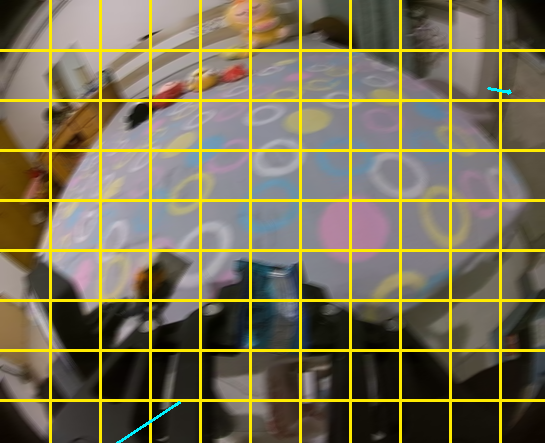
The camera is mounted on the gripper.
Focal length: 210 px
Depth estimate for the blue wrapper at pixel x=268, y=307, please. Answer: 95 millimetres.
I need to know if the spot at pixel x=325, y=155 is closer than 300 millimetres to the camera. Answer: No.
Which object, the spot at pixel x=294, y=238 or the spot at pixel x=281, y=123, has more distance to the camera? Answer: The spot at pixel x=281, y=123.
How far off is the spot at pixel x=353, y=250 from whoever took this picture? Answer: 254 millimetres.
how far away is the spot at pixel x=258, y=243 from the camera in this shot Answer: 292 millimetres.
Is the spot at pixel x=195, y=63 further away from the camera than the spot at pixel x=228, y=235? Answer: Yes.
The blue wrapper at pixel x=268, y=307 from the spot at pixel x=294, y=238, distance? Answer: 192 millimetres.
